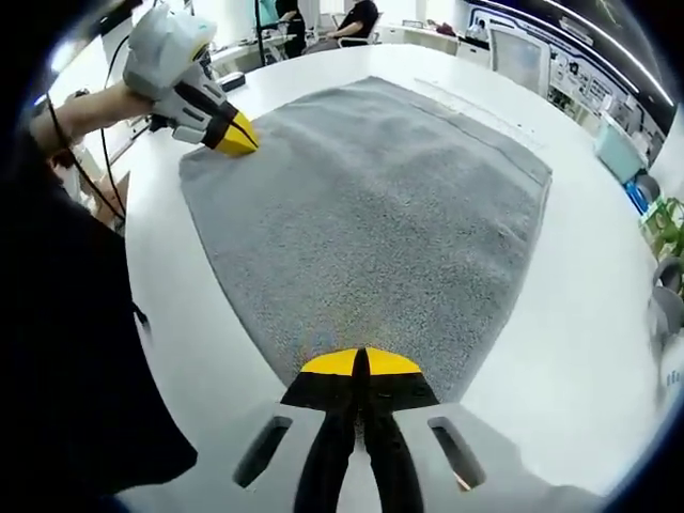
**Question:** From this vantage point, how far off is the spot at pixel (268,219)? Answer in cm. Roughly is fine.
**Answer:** 17 centimeters.

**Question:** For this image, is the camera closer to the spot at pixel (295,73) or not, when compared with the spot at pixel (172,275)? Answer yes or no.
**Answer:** No.

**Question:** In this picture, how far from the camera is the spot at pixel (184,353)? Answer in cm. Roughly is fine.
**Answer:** 11 centimeters.

